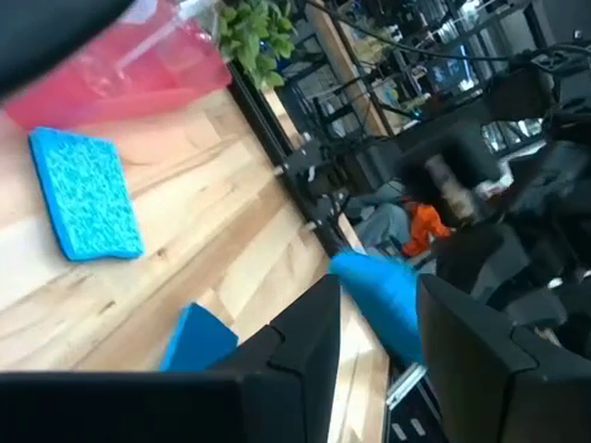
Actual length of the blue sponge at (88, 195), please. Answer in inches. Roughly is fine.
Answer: 4 inches
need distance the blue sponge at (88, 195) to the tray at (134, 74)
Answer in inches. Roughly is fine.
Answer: 6 inches
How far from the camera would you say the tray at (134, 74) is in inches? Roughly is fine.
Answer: 15 inches
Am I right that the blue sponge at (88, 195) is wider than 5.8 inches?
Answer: No
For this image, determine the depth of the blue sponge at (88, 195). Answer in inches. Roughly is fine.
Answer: 12 inches
